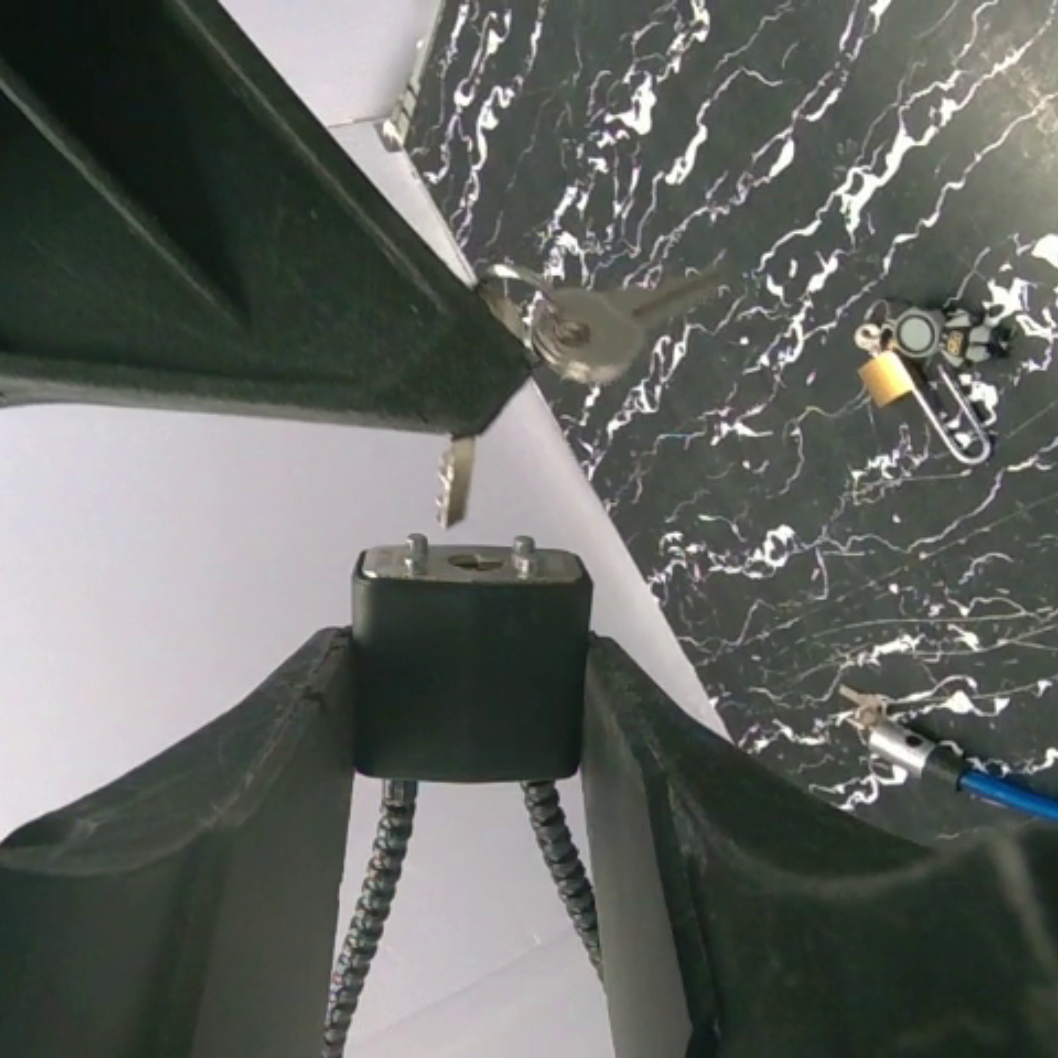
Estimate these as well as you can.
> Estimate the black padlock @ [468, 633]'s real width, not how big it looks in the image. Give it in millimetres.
about 32 mm
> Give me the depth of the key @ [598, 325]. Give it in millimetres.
about 120 mm
